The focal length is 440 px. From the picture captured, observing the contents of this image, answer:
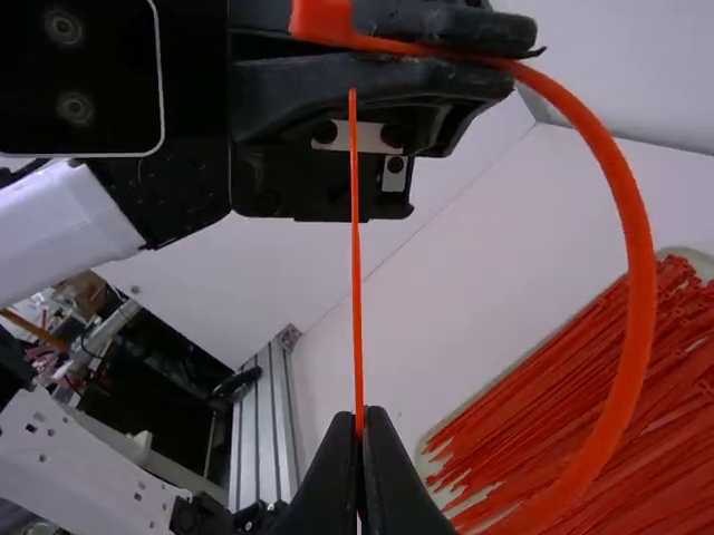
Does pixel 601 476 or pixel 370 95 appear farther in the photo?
pixel 601 476

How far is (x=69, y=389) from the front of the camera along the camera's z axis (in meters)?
1.690

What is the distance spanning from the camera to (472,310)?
0.612 meters

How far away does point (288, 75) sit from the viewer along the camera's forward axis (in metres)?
0.091

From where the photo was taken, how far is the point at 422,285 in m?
0.730

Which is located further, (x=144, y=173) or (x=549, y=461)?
(x=549, y=461)

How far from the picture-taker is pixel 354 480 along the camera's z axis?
0.067 meters

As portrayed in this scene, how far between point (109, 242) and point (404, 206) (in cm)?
15.8

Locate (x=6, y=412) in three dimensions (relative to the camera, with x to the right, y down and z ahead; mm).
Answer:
(-248, 99, 305)

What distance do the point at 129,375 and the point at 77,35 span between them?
7.167ft

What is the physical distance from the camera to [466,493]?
1.451 feet

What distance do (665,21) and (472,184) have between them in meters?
0.399

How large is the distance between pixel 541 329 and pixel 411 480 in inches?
19.53

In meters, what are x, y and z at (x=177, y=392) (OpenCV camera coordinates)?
(-0.875, 0.583, 2.111)

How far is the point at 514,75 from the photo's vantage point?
2.66 inches

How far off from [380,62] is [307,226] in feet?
2.460

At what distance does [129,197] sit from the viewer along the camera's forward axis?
0.210 metres

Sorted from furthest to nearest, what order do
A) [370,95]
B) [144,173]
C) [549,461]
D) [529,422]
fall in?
1. [529,422]
2. [549,461]
3. [144,173]
4. [370,95]

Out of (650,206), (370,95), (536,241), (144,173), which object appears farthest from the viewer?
(536,241)

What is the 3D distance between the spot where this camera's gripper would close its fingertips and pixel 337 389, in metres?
0.627

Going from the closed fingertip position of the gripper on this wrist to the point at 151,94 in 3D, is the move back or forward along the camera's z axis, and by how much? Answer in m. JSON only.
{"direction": "forward", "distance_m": 0.022}

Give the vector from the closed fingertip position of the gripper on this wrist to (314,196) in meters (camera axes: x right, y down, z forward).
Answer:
(-0.015, -0.059, 0.048)

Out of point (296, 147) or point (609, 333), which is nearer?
point (296, 147)

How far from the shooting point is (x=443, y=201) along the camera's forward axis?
0.844 m

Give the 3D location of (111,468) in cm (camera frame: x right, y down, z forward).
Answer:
(-20.3, 16.1, 35.5)

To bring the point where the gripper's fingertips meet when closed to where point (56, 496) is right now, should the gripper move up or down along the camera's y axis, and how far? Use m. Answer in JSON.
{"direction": "down", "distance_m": 0.135}

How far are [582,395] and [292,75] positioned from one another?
438 mm
